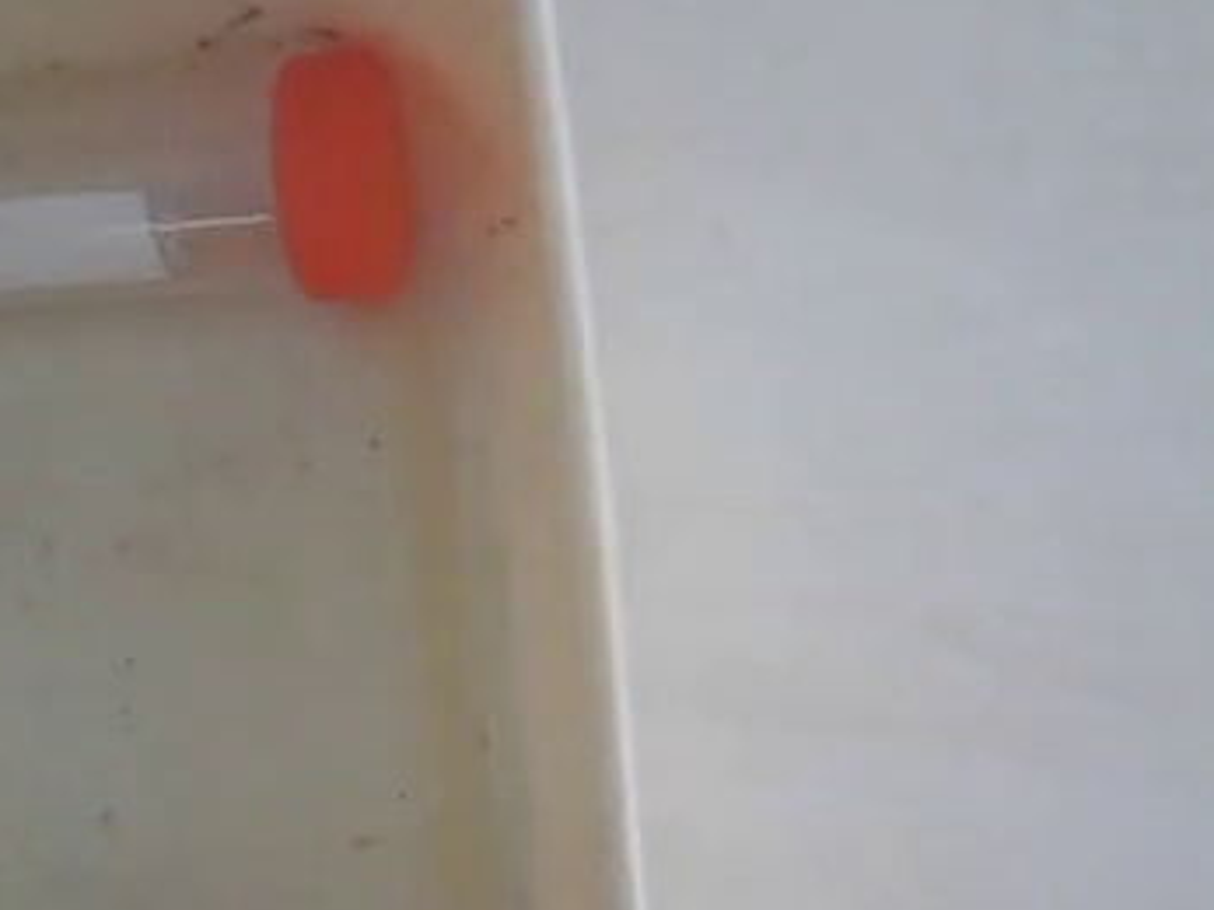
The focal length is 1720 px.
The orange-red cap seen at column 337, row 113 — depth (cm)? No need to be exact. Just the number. 25
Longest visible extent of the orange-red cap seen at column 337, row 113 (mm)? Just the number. 35
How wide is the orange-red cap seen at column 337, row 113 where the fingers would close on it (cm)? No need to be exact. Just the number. 2
